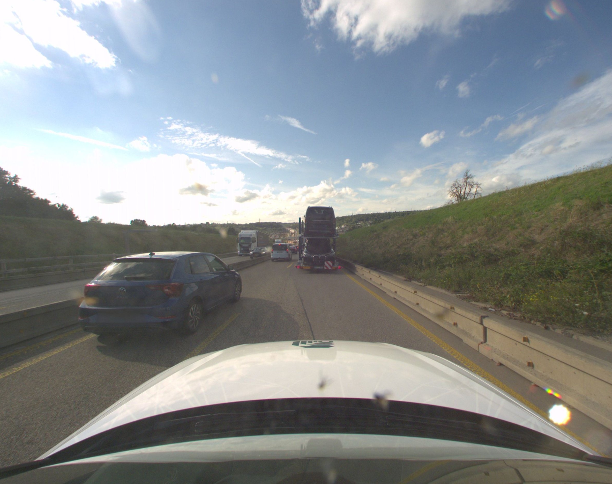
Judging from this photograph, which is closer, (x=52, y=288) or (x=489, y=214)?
(x=52, y=288)

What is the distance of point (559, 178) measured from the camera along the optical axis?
17.1 metres

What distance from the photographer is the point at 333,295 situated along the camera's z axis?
7.82 m

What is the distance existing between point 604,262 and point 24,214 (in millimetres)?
96683

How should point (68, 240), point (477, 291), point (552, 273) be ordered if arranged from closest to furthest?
point (552, 273), point (477, 291), point (68, 240)

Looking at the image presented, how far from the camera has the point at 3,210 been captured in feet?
206

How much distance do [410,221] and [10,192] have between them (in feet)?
306

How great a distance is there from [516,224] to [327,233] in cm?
1112

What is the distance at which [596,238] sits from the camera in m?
7.81

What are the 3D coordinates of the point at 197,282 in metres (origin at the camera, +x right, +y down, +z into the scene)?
(-1.97, 0.74, 4.61)

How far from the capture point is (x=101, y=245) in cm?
5820

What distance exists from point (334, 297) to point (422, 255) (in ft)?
21.9

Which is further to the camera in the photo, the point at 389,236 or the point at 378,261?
the point at 389,236

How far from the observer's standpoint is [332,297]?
751 cm

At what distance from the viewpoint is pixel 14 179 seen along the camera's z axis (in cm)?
6514

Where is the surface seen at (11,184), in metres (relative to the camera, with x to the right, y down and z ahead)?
(-74.45, -14.33, 64.77)

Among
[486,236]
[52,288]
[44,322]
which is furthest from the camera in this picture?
[486,236]

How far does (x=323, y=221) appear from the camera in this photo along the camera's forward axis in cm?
1429

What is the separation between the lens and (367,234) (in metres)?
50.5

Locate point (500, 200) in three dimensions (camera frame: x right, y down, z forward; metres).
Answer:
(15.56, -3.29, 19.85)

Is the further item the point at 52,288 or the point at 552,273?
the point at 52,288

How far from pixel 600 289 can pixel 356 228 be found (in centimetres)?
6970

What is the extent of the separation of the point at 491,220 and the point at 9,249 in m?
63.2
